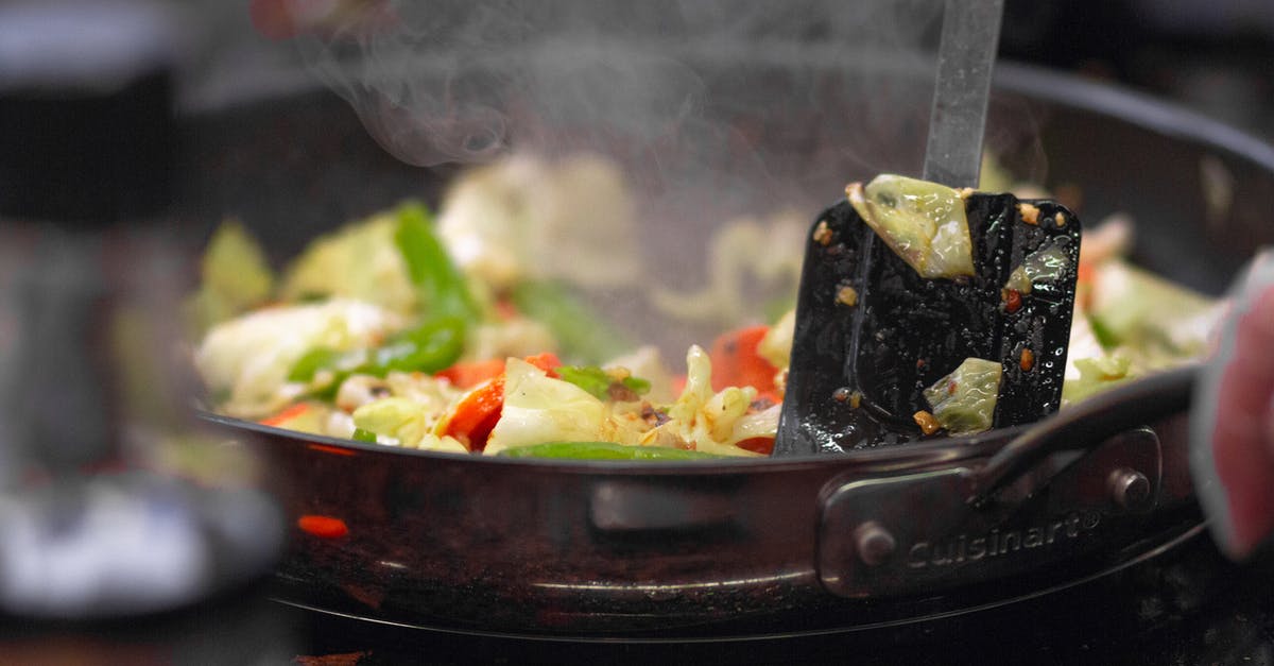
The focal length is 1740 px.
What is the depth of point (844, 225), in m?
0.460
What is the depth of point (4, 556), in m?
0.324
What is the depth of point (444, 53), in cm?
70.5
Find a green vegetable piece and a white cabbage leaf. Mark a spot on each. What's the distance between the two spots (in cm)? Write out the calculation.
Green vegetable piece: pixel (603, 451), depth ≈ 44.5 cm
White cabbage leaf: pixel (279, 346), depth ≈ 59.4 cm
Offset across the image ≈ 11.6 cm
Depth offset = 59.4 − 44.5 = 14.9 cm
Straight-line distance = √(offset across the image² + depth offset²) = √(11.6² + 14.9²) = 18.9 cm
